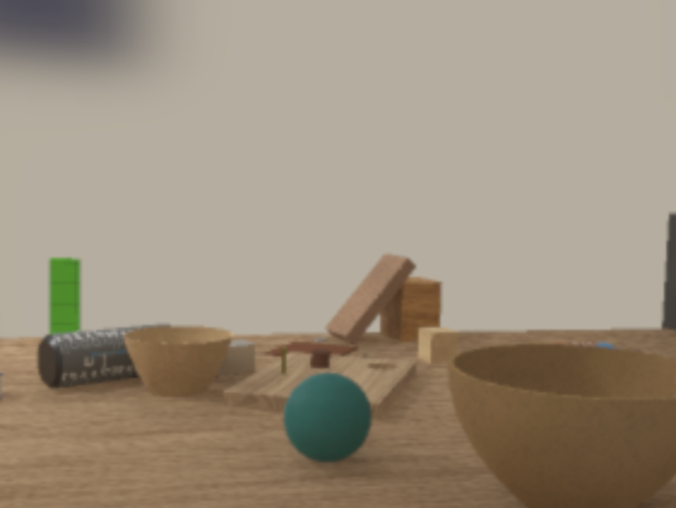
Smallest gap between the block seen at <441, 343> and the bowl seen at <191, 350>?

25.8 centimetres

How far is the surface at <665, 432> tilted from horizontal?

76°

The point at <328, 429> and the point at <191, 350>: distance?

24.1 centimetres

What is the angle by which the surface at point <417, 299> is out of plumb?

0°

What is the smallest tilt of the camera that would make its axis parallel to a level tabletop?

5°

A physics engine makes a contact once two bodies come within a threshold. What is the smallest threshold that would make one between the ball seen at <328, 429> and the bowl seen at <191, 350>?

17.8 centimetres

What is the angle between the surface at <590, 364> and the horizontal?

81°

